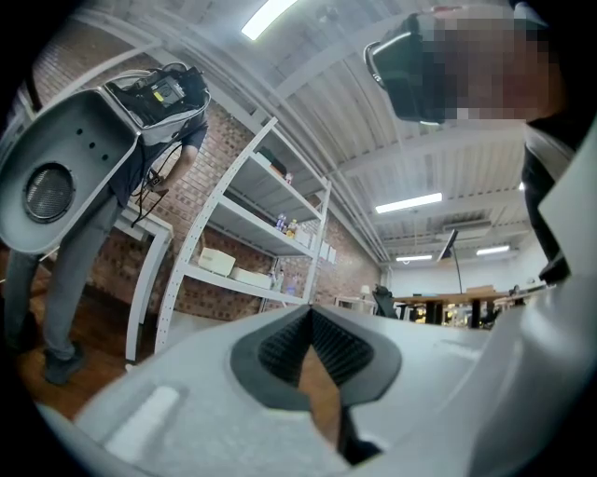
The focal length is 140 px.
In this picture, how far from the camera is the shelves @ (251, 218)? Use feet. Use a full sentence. Looking through the camera, the shelves @ (251, 218) is about 2.8 feet away.
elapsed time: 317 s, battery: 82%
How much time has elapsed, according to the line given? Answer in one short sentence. The elapsed time is 317 s.
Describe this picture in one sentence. A fisheye view over a dark, ribbed gripper shows a workshop-like room with a brick wall, a pale shelving rack, desks in the background, and two people partly in view.
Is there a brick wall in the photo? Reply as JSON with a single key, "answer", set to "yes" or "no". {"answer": "yes"}
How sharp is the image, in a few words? Rather soft and slightly blurry.
